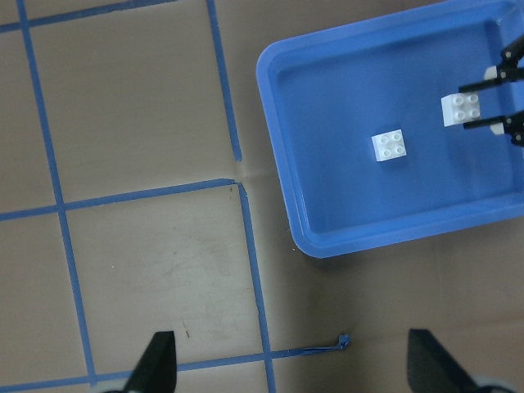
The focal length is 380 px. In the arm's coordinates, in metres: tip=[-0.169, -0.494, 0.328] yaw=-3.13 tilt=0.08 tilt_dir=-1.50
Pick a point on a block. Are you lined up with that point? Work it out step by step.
Block: at (388, 145)
Spot straight below the gripper: (277, 233)
Error right in the image ≈ 0.136 m
Error up in the image ≈ 0.109 m
Image right, in the arm's axes = (cos(yaw), sin(yaw)) = (cos(-3.13), sin(-3.13)) = (-1.000, -0.012)
Image up, in the arm's axes = (-sin(yaw), cos(yaw)) = (0.012, -1.000)
Move = error right × image right + error up × image up = 0.136 × (-1.000, -0.012) + 0.109 × (0.012, -1.000) = (-0.135, -0.111) m
New position = tip + move = (-0.169, -0.494) + (-0.135, -0.111) = (-0.304, -0.605) m
Distance to move = √((-0.135)² + (-0.111)²) = 0.175 m
Lined up (within 0.02 m)? 0.175 ≥ 0.02, so no
